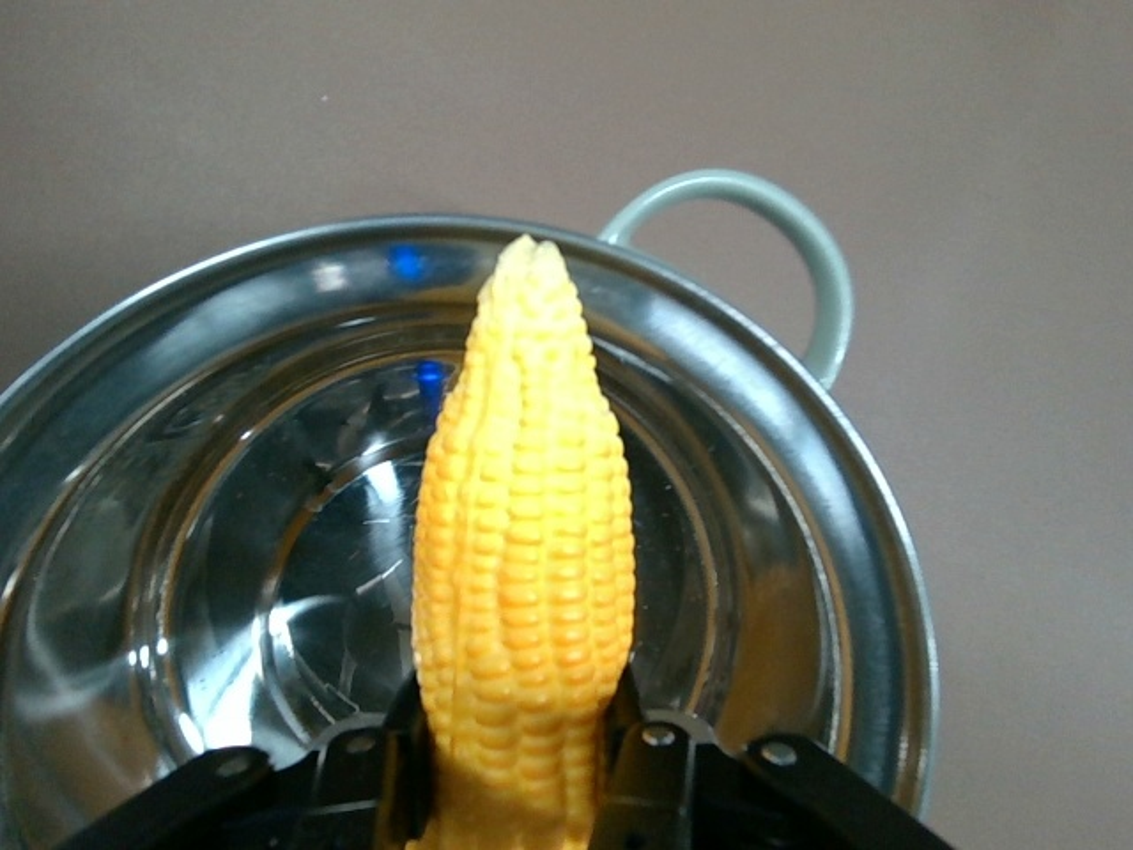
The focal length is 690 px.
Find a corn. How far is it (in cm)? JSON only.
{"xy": [524, 532], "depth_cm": 12.2}
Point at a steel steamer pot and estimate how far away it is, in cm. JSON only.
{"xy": [215, 450], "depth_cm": 18.7}
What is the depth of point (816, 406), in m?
0.165
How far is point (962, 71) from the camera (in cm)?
30.6
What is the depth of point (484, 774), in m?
0.124
